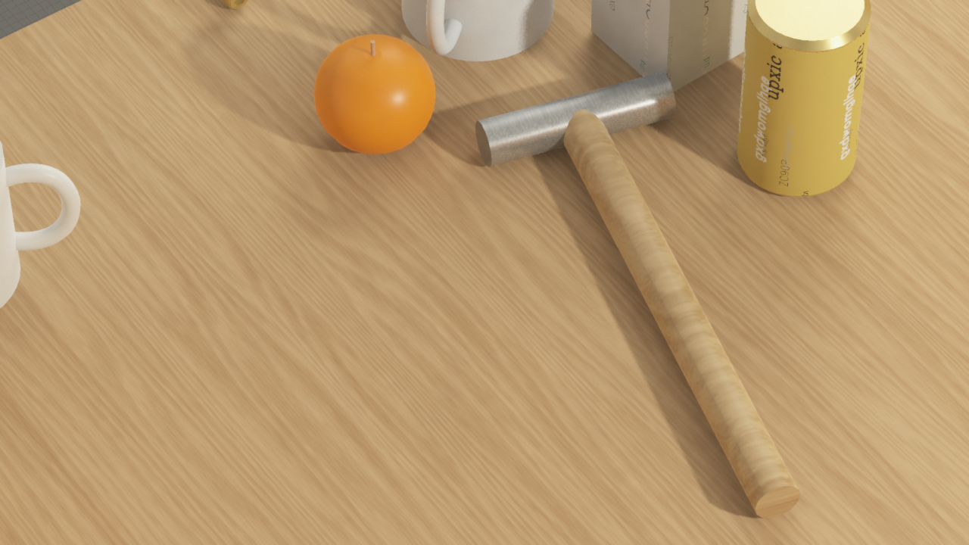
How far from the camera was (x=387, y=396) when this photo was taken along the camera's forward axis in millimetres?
1918

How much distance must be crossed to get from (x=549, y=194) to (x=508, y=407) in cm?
15.3

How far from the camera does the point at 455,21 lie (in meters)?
2.058

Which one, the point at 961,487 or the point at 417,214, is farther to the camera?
the point at 417,214

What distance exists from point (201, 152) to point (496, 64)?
17.9cm

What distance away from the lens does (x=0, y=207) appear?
1.915m

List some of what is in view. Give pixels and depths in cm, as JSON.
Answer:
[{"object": "can", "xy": [802, 93], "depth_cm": 194.4}]

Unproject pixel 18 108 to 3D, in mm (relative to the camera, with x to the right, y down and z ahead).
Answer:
(-264, -93, 2057)

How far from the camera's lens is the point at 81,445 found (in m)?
1.897

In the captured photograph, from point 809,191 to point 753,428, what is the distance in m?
0.186

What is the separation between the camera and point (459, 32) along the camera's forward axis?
2058 mm

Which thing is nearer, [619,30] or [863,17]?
[863,17]

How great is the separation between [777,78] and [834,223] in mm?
102

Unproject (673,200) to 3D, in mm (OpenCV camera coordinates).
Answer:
(104, -40, 2009)

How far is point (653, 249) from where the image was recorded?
1.951 meters

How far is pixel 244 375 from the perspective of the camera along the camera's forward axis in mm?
1928

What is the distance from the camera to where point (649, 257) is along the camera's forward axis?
1.948 m
